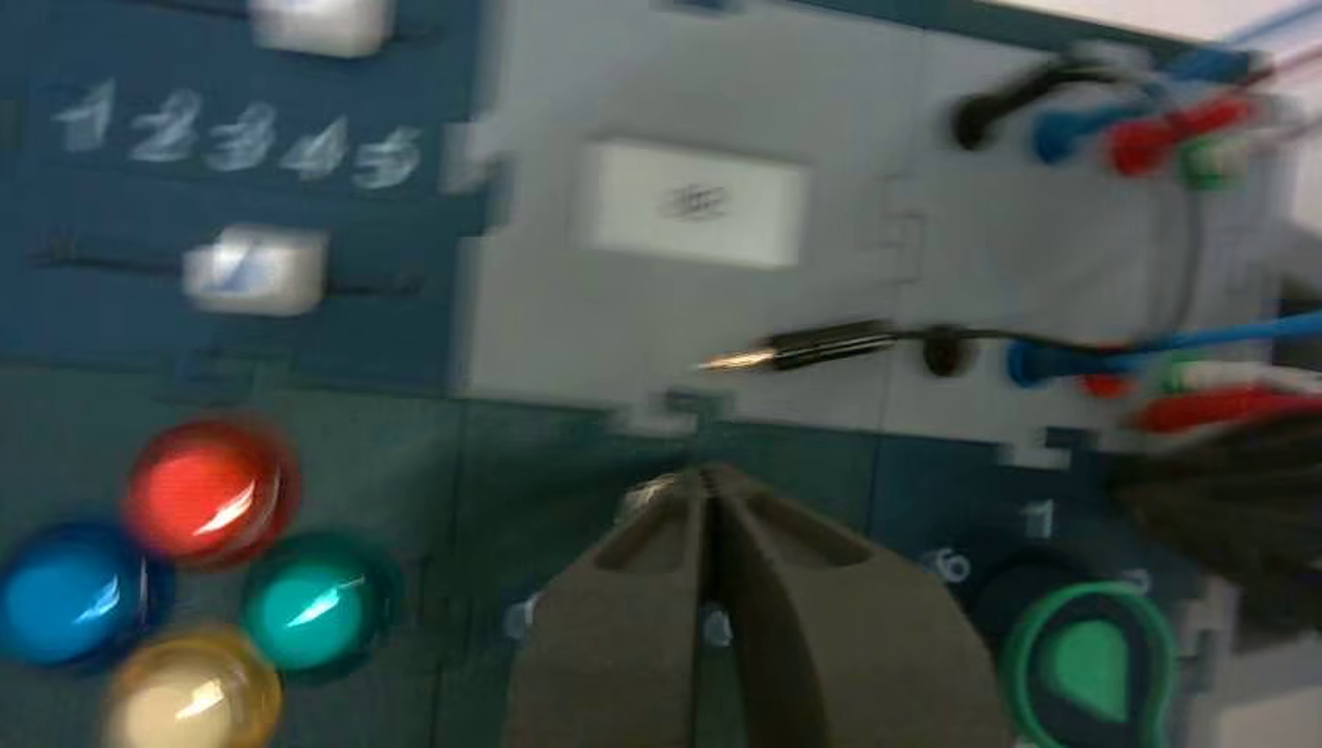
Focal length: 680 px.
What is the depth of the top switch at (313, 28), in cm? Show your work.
True size ≈ 3.0 cm
Opposite edges: (253, 28), (392, 28)
Size in pixels = 392 − 253 = 139 px
Depth = focal length × true size ÷ size in pixels = 680 × 3.0 ÷ 139 = 14.7 cm
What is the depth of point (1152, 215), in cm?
18.4
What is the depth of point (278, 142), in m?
0.149
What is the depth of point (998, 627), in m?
0.179
